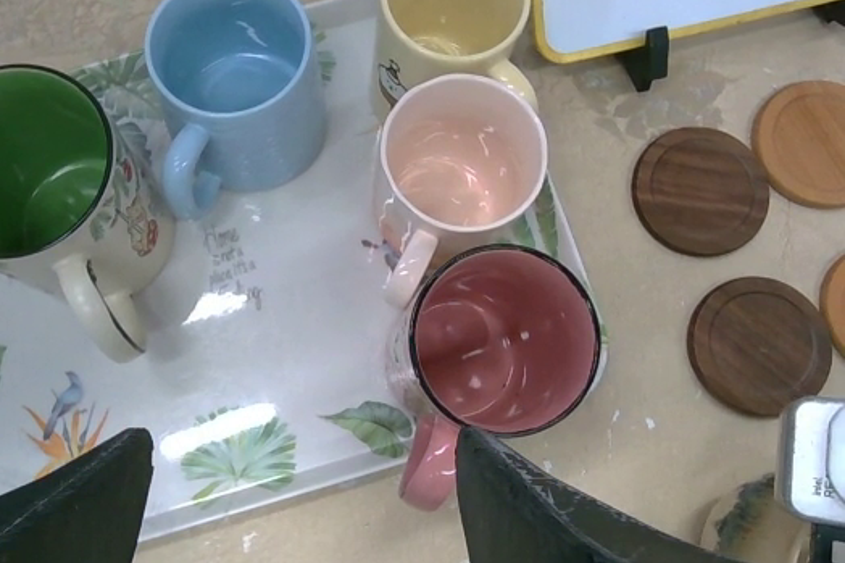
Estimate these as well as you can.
forward gripper travel left to the light blue cup seen at (229, 39) - 33 cm
remaining stroke from the jaw tips to the leaf-patterned tray seen at (258, 394) - 16 cm
the pink cup seen at (495, 346) from gripper fingertips - 27 cm
the light blue cup seen at (229, 39) L/R of the fingertips - Left
